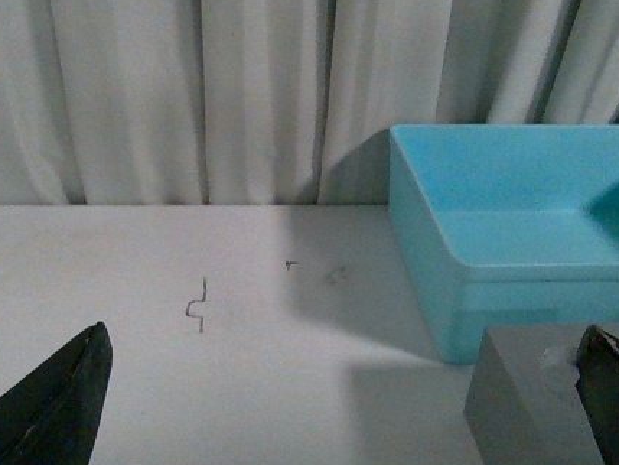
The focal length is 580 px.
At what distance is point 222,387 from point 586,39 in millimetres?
453

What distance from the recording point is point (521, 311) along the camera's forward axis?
41.3 cm

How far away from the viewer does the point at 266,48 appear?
518mm

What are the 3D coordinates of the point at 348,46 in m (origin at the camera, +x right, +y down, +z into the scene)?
(0.035, -0.168, 0.518)

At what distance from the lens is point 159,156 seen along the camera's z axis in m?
0.58

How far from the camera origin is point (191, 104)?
0.55 meters

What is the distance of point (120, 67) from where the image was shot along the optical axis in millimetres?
519

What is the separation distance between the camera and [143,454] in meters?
0.37

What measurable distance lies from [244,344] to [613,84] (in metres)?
0.44

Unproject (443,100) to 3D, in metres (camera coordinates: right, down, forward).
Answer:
(0.135, -0.133, 0.583)

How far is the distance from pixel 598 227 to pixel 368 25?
329 mm

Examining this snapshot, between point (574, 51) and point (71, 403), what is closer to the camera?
point (71, 403)

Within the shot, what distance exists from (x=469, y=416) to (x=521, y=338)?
76 mm

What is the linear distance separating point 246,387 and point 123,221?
0.26 metres

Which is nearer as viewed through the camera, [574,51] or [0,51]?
[0,51]

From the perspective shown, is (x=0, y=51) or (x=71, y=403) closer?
(x=71, y=403)

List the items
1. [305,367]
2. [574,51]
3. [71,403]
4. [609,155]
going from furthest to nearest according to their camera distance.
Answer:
[609,155], [574,51], [305,367], [71,403]

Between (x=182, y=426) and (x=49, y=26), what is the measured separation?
0.37m

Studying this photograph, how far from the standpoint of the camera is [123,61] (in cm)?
51.7

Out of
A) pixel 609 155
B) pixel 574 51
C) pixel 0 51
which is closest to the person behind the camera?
pixel 0 51

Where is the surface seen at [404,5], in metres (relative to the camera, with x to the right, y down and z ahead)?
(0.083, -0.199, 0.502)

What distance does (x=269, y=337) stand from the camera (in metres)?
0.47

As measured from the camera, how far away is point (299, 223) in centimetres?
60.6
